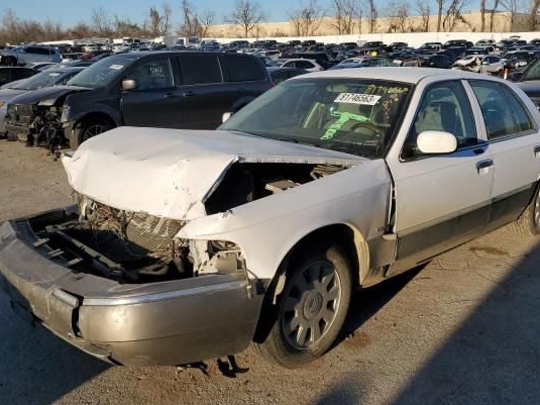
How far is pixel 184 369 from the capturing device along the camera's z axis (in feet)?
10.4

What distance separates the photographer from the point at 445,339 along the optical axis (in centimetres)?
347

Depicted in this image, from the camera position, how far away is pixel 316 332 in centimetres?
322

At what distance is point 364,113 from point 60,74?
401 inches

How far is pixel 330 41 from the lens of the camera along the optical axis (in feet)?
213

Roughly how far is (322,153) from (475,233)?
1.72 metres

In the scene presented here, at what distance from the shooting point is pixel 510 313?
3.82m

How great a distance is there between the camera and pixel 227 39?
243ft

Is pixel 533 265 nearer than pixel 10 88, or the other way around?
pixel 533 265

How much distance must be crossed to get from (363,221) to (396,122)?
820 mm

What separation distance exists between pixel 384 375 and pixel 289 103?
224 centimetres

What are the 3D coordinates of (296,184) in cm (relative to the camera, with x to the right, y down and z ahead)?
(17, -11, 337)

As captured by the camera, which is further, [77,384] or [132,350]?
[77,384]

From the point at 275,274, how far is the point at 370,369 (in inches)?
35.9

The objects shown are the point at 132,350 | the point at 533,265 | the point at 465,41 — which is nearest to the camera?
the point at 132,350

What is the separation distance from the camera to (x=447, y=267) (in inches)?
183

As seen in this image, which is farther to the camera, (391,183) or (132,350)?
(391,183)

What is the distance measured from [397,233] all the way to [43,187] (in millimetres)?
5906

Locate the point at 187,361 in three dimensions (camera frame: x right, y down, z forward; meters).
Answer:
(-0.42, 0.80, 2.68)

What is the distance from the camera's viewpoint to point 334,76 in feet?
14.2

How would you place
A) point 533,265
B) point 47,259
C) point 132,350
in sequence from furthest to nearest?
point 533,265 → point 47,259 → point 132,350

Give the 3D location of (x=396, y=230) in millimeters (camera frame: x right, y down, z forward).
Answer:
(835, 187, 3523)

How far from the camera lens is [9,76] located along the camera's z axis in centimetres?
1473
